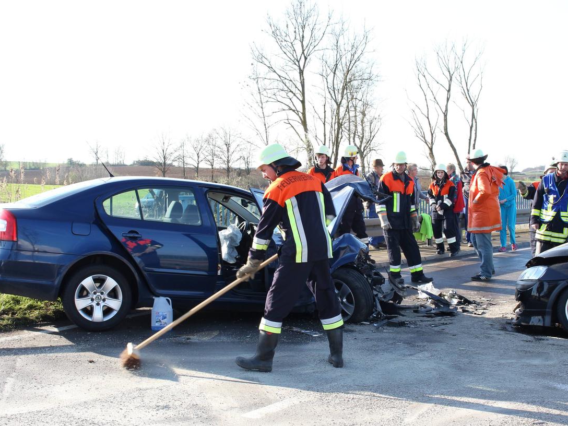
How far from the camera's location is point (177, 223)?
6373 mm

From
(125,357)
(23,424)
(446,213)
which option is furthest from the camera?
(446,213)

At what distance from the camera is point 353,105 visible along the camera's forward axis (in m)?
31.2

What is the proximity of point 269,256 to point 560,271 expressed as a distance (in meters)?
2.99

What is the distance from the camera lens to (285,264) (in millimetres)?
5111

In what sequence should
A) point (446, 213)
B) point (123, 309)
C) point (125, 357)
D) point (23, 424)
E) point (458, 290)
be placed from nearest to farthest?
1. point (23, 424)
2. point (125, 357)
3. point (123, 309)
4. point (458, 290)
5. point (446, 213)

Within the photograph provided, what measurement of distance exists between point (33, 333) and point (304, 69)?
85.4 ft

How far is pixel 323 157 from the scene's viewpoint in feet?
34.1

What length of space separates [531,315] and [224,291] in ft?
10.6

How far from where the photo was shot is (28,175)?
1315cm

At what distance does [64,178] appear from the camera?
13.5 metres

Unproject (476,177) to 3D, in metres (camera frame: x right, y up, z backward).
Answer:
(3.03, 0.56, -9.51)

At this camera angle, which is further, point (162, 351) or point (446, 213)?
point (446, 213)

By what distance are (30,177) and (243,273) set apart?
9486 millimetres

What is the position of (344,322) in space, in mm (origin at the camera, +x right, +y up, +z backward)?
(660, -1196, -6637)

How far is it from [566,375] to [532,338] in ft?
4.08

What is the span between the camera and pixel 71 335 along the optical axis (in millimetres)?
5993

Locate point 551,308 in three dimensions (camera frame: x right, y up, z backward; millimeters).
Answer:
(2737, -977, -6161)

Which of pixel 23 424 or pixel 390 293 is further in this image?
pixel 390 293

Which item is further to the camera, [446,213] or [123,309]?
[446,213]

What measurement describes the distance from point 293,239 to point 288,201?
0.32m

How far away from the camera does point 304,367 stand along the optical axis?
5111 mm

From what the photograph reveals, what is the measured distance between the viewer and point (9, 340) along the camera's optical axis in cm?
583
